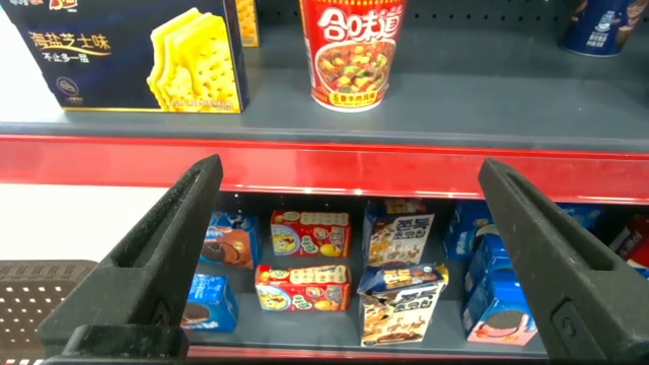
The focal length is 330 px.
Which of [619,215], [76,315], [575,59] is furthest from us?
[619,215]

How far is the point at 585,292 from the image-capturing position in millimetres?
74

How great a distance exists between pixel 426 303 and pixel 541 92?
30.5 centimetres

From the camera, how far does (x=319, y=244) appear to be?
625 millimetres

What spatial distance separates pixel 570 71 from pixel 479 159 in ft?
0.722

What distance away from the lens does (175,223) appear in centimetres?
9.0

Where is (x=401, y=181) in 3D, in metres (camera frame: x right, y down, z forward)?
(0.065, -0.005, 0.273)

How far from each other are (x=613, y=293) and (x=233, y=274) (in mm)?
598

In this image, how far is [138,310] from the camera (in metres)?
0.069

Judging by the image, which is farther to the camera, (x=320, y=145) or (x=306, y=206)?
(x=306, y=206)

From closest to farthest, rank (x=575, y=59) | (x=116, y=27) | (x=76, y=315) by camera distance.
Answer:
(x=76, y=315), (x=116, y=27), (x=575, y=59)

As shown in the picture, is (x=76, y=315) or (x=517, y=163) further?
(x=517, y=163)

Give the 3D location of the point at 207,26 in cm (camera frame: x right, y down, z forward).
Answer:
(-8.3, -11.7, 24.1)

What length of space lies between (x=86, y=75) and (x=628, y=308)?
1.125 ft

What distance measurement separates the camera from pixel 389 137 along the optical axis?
26.5cm

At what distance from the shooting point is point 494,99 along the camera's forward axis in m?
0.319

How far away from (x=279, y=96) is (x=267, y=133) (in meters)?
0.062

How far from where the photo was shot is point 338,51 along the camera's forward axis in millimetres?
254

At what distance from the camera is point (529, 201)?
0.337ft

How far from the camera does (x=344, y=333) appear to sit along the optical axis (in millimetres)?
549

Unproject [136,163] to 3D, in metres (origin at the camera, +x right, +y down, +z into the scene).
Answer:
(-0.151, -0.020, 0.271)

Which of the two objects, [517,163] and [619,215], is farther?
[619,215]

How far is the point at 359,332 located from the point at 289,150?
0.402m
